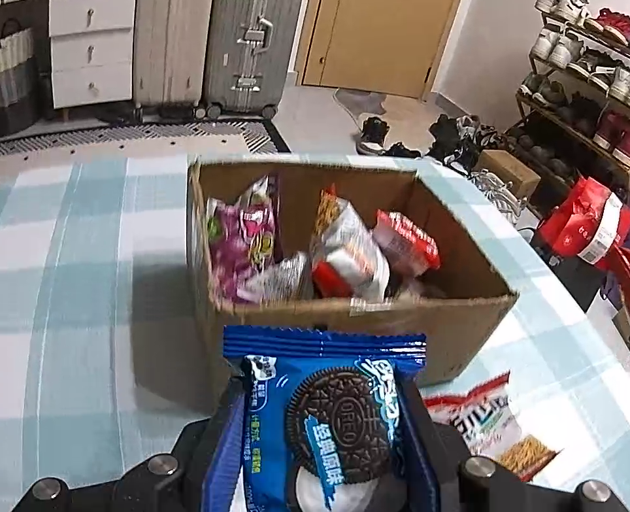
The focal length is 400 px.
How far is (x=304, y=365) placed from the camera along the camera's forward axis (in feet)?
0.344

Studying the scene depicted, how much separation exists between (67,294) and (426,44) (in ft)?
8.090

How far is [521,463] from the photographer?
0.209 m

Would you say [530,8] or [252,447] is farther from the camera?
[530,8]

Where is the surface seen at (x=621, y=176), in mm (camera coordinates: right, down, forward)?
(1264, -358, 1290)

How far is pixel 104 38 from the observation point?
122.5 cm

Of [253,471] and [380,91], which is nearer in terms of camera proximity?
[253,471]

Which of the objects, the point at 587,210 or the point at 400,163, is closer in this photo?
the point at 400,163

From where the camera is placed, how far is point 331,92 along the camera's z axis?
7.011ft

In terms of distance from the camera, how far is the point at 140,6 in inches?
47.07

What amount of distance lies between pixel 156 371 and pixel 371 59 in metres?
2.300

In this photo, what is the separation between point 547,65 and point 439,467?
72.39 inches

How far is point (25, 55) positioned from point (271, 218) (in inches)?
64.03

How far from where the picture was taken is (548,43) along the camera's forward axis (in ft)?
4.310

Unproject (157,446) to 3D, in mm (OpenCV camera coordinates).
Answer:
(-101, 119, 221)

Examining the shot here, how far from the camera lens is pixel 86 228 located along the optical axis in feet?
1.169

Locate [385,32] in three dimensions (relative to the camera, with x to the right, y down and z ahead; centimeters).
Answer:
(39.9, -130.0, 204.8)

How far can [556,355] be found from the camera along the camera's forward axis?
357 mm

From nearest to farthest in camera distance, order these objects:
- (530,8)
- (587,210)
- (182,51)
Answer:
(587,210) < (182,51) < (530,8)

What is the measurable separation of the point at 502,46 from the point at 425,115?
0.637m

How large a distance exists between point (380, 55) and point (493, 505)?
2.448 metres

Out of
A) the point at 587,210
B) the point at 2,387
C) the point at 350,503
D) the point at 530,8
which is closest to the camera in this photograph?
the point at 350,503

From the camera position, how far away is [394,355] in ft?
0.371
